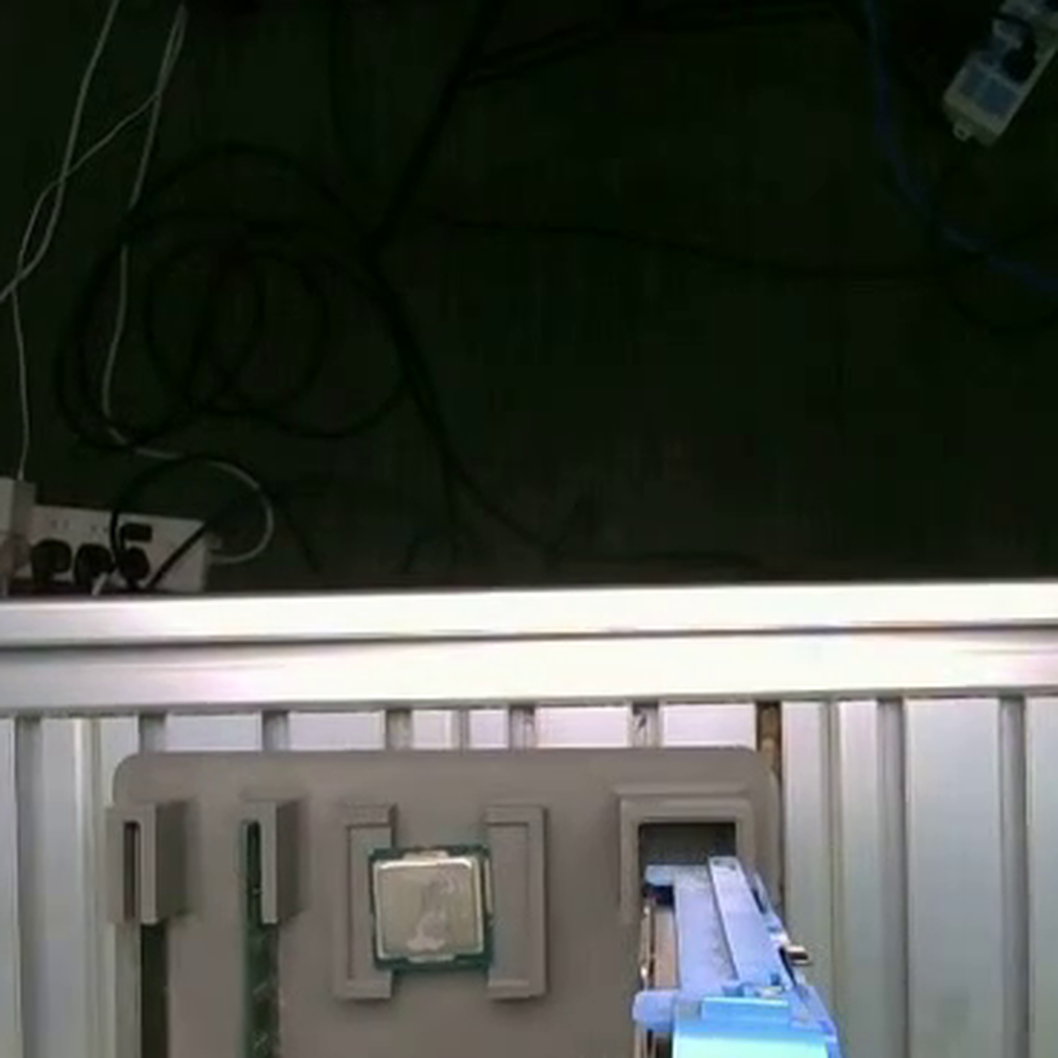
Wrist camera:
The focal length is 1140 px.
(1) Would a gripper moving from the processor chip at [429, 909] to the disk need to go leftward in the frame?
Solution: no
(2) Is the list [the processor chip at [429, 909], the disk] already sorted by image x from smallest to largest, with x growing rightward?
Solution: yes
